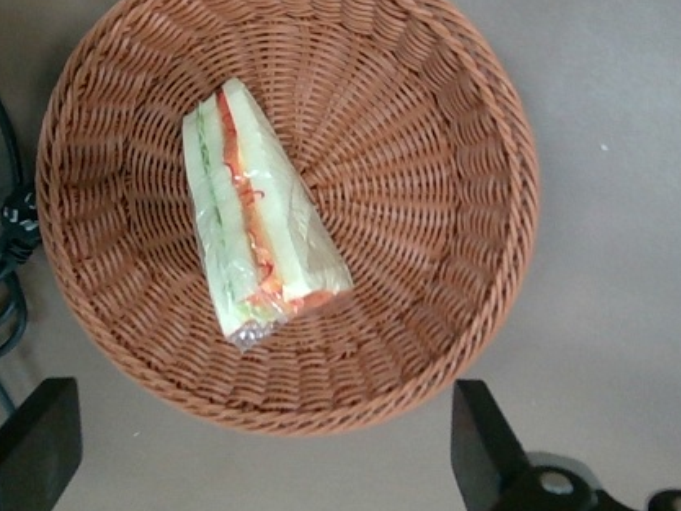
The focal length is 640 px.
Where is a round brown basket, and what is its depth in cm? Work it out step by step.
Pixel: (445, 111)
Opposite edges: (38, 189), (538, 189)
Size in the image = 538 − 38 = 500 px
Real size ≈ 29.1 cm
Depth = focal length × real size / size in the image = 640 × 29.1 / 500 = 37.2 cm
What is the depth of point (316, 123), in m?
0.392
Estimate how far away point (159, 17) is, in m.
0.365
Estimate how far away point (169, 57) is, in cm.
39.8
